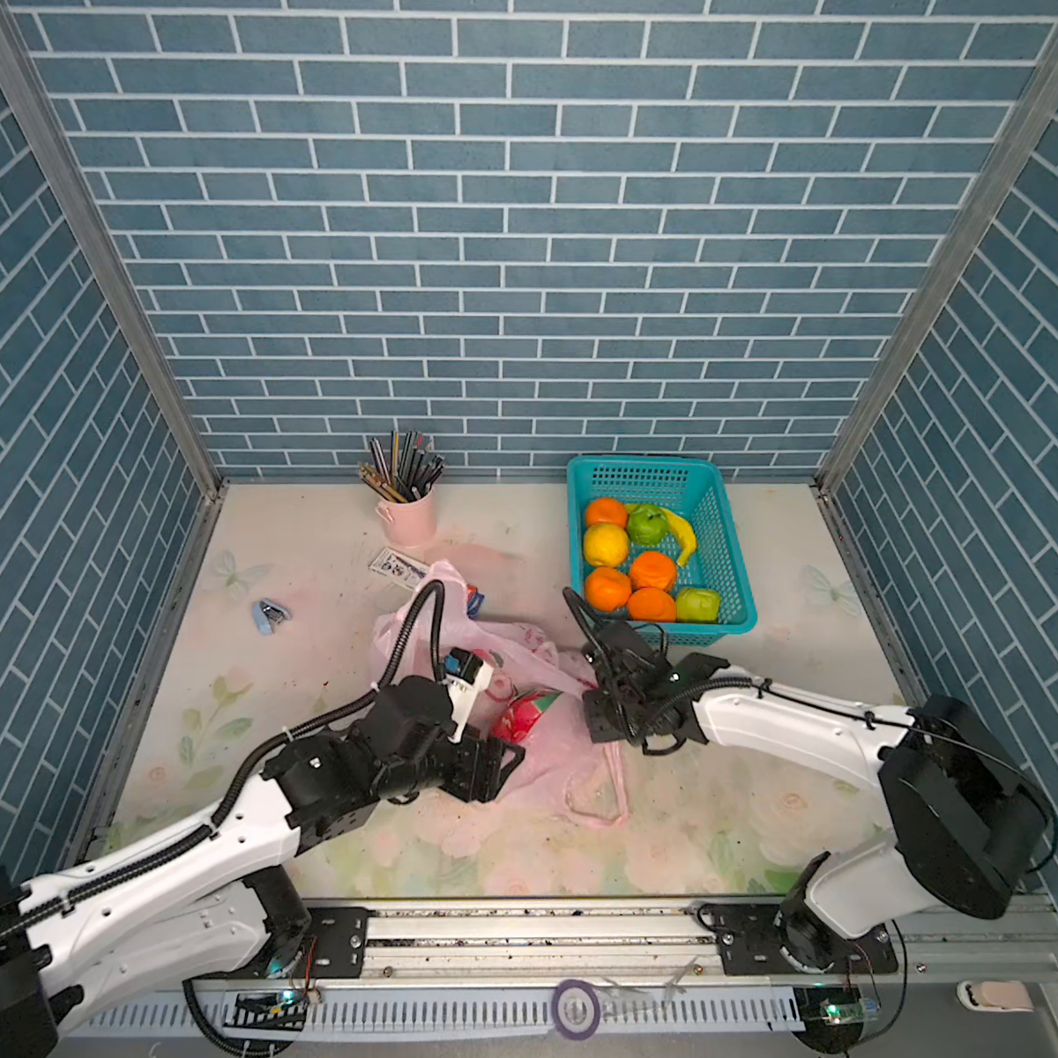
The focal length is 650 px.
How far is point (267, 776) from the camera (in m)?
0.541
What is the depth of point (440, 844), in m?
0.824
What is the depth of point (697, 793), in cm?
86.9
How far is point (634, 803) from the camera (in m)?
0.863
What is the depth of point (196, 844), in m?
0.479
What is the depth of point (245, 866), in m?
0.505
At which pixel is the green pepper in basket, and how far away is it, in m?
(648, 522), 1.097 m
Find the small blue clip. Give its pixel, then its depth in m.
(266, 613), 1.023 m
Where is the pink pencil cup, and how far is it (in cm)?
(407, 525), 108.1 cm
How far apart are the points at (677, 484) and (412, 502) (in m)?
0.469
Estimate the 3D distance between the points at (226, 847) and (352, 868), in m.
0.365
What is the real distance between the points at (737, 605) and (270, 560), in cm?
76.2
